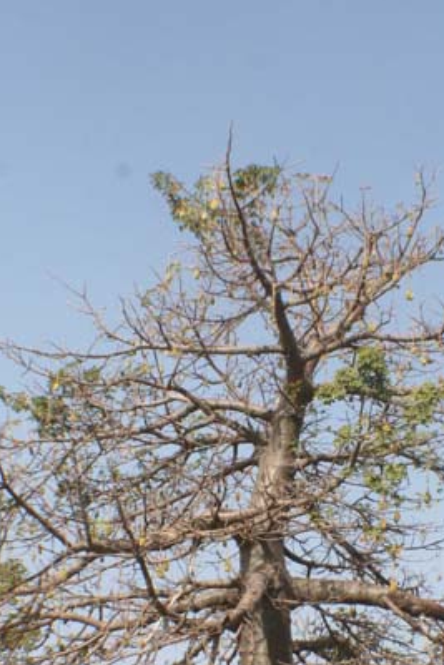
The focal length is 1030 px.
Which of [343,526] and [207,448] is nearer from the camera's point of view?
[343,526]

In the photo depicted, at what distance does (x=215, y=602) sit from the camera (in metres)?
11.0

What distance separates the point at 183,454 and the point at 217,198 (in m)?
2.85

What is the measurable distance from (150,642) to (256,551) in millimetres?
1869

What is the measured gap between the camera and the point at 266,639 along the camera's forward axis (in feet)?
35.2

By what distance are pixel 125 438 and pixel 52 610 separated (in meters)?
2.03

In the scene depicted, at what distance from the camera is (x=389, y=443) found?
9.95 meters

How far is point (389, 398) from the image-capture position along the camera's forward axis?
10.9 meters

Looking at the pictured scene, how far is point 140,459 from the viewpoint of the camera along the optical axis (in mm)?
11312

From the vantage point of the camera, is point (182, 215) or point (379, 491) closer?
point (379, 491)

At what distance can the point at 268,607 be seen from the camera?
10.8 metres

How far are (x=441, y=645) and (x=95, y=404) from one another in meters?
4.37

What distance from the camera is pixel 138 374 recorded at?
1115cm

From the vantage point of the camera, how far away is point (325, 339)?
37.8 ft

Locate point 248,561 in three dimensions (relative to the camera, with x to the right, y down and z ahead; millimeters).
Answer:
(286, 2497, 11106)

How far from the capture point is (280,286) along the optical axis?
36.6 ft

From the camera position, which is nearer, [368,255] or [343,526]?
[343,526]

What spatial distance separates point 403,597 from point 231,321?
3.73 meters

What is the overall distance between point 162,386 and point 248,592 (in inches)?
93.0

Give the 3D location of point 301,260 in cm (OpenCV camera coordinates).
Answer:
(88, -78, 1150)

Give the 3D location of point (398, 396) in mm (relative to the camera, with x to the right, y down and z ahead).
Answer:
(1891, 687, 11029)
